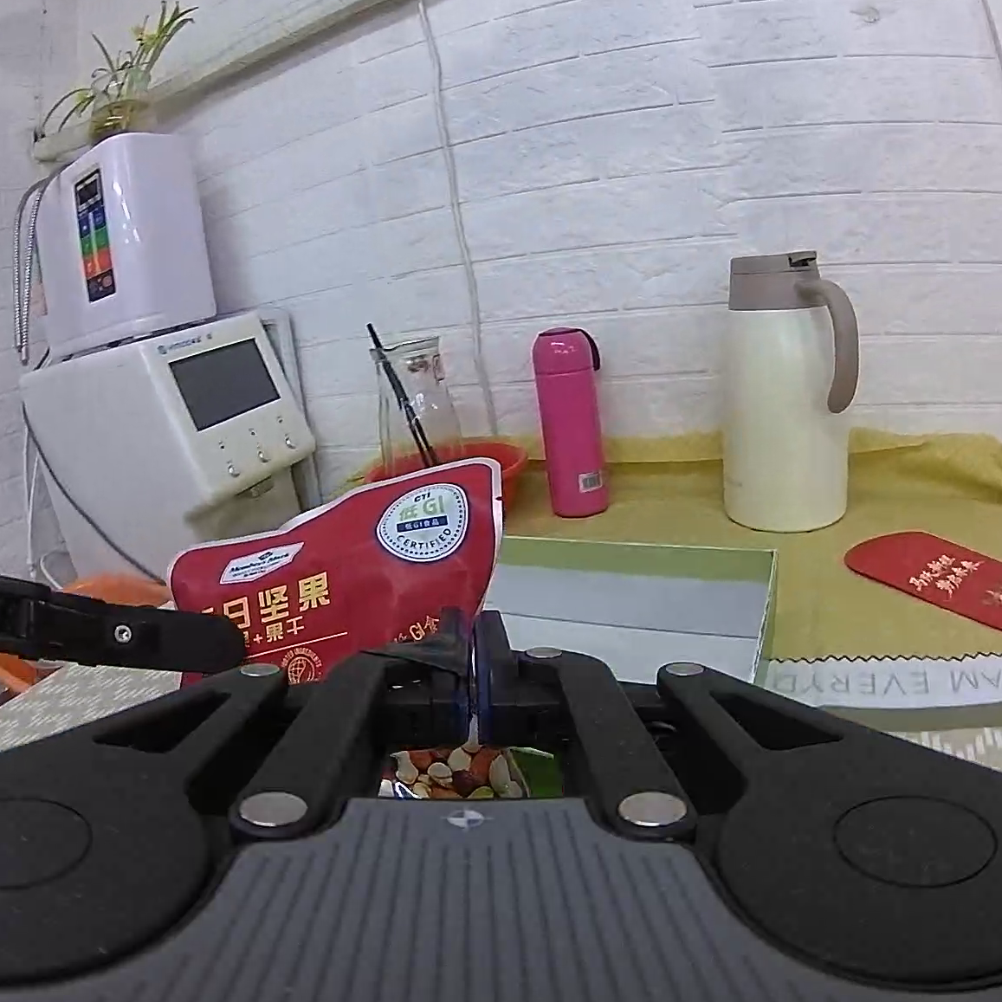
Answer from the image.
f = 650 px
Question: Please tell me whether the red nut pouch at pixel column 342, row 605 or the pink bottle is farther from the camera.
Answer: pink bottle

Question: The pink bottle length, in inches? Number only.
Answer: 7.9

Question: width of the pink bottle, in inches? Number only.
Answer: 2.4

